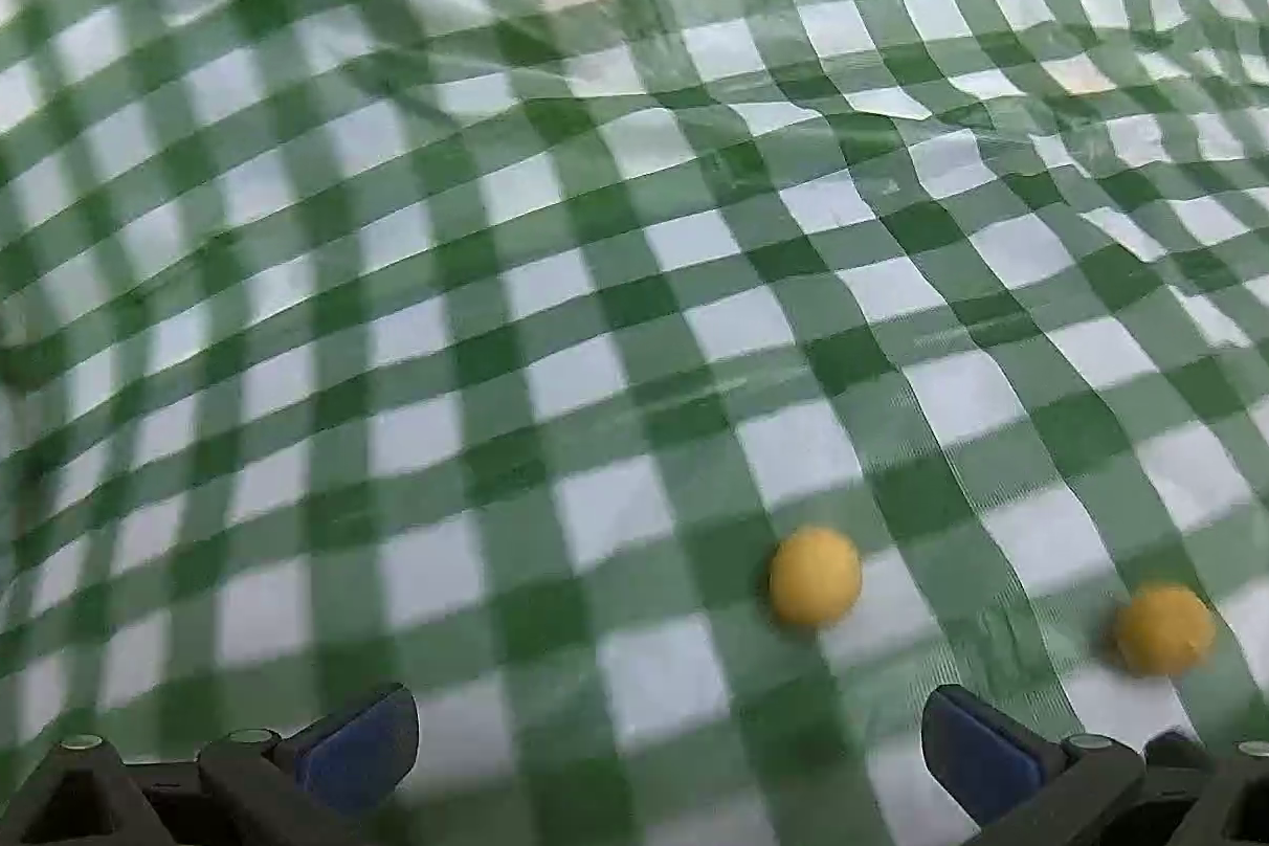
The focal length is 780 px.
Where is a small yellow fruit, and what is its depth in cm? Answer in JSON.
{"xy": [815, 565], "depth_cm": 20.6}
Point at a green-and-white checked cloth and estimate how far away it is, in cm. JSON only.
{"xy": [408, 236], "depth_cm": 32.5}
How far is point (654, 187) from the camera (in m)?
0.320
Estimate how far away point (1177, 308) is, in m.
0.250
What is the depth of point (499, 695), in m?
0.211
